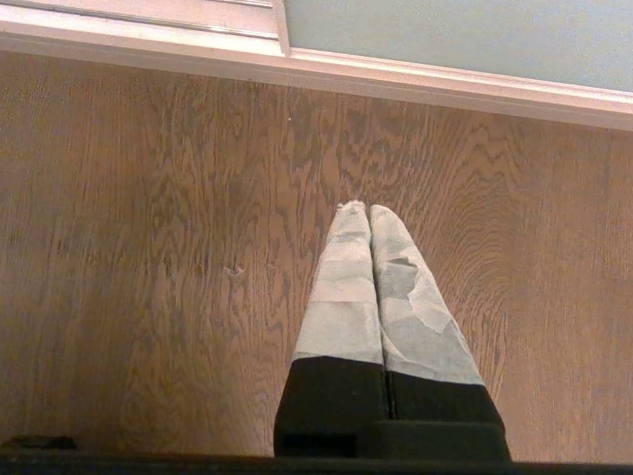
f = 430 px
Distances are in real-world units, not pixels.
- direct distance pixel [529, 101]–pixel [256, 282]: 0.430 meters.
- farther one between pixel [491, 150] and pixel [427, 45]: Pixel [491, 150].
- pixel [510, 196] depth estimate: 0.583 meters.
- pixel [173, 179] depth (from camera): 0.580 meters.
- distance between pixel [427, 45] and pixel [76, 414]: 0.632 meters.
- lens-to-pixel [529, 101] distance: 0.544 meters.
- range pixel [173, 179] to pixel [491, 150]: 0.440 meters.
